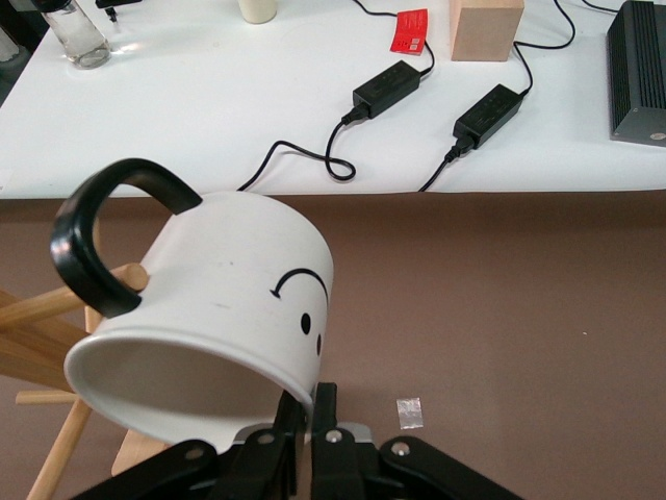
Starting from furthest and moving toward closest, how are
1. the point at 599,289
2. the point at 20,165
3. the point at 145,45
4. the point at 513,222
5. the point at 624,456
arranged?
the point at 145,45 → the point at 20,165 → the point at 513,222 → the point at 599,289 → the point at 624,456

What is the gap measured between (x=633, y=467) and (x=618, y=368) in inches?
3.71

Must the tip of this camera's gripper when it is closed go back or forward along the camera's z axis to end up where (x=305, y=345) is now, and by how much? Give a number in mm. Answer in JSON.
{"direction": "back", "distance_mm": 19}

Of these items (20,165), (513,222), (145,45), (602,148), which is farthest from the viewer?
(145,45)

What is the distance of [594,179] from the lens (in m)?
0.550

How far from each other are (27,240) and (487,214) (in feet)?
2.052

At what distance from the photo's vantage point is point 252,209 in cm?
16.5

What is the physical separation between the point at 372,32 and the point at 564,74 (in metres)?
0.332

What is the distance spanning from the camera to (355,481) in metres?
0.091

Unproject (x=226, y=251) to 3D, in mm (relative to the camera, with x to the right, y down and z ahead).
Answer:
(-40, -1, 147)

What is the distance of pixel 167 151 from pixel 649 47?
73.0 centimetres

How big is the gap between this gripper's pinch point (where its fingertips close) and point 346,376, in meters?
0.286

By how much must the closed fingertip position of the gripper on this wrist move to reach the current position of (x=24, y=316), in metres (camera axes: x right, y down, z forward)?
(-0.119, -0.037, 0.002)

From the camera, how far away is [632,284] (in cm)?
46.9

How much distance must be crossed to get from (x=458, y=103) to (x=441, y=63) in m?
0.099

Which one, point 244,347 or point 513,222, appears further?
point 513,222

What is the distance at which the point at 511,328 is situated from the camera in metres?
0.454

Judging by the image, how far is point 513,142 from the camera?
1.931ft

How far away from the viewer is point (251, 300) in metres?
0.137

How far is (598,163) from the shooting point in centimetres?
56.2

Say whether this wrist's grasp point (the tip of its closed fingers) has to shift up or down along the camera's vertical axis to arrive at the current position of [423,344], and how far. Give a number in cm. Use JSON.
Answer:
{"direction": "down", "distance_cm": 3.8}

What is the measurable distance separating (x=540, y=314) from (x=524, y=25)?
0.545 m

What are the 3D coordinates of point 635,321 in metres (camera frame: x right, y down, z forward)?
(0.336, 0.075, 0.449)

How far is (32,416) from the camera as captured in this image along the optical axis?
441 millimetres

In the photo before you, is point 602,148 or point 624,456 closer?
point 624,456

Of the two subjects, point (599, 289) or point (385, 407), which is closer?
point (385, 407)

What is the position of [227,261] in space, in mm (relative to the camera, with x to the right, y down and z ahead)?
(-39, 3, 143)
